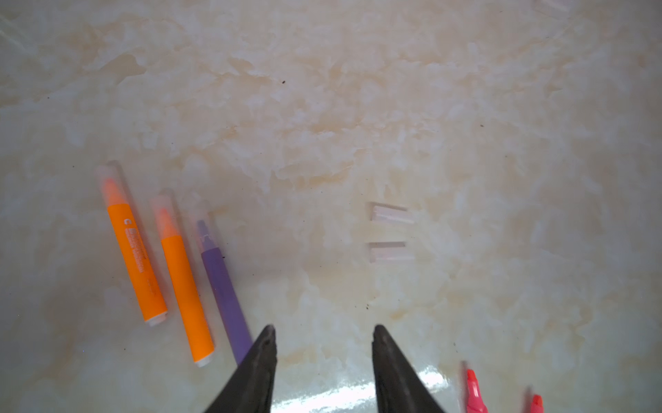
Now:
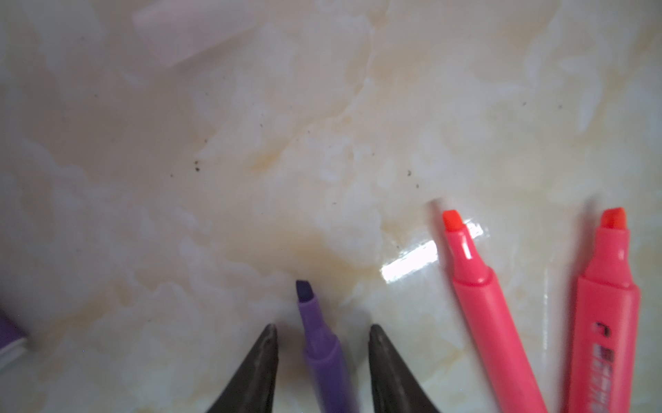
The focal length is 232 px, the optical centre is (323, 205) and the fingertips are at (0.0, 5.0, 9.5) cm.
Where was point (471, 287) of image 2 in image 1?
[476, 412]
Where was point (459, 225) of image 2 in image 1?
[473, 378]
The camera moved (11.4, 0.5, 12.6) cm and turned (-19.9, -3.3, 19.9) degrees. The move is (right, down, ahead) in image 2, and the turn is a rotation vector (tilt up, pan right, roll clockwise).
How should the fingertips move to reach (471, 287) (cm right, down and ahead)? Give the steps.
Match in image 1: (476, 412)
Lens distortion: small
Corrected for the turn = (476, 412) rotated by (19.9, 3.3, -19.9) degrees = (509, 251)
Shift in x = 509 - 471 = 38 px
Pixels from centre = 509 - 323 = 186 px
Depth = (focal length * move right - pixels from centre * move ahead) / shift = (232 * 11.4 - 186 * 12.6) / 38 = (2644.8 - 2343.6) / 38 = 301.2 / 38 = 7.9 cm
Right of the camera: about 5.1 cm
Down from the camera: about 2.6 cm
Offset = (right, down, depth) - fingertips = (5.1, 2.6, 7.9) - (0.0, 5.0, 9.5) = (5.1, -2.4, -1.6) cm
Between the fingers? no
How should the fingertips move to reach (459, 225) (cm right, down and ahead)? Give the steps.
Match in image 1: (473, 378)
Lens distortion: small
Corrected for the turn = (473, 378) rotated by (19.9, 3.3, -19.9) degrees = (503, 227)
Shift in x = 503 - 459 = 44 px
Pixels from centre = 503 - 323 = 180 px
Depth = (focal length * move right - pixels from centre * move ahead) / shift = (232 * 11.4 - 180 * 12.6) / 44 = (2644.8 - 2268) / 44 = 376.8 / 44 = 8.6 cm
Right of the camera = (x - centre x) * depth / focal length = (459 - 323) * 8.6 / 232 = 5.0 cm
Down from the camera = (y - centre y) * depth / focal length = (225 - 205) * 8.6 / 232 = 0.7 cm
Offset = (right, down, depth) - fingertips = (5.0, 0.7, 8.6) - (0.0, 5.0, 9.5) = (5.0, -4.3, -0.9) cm
Between the fingers? no
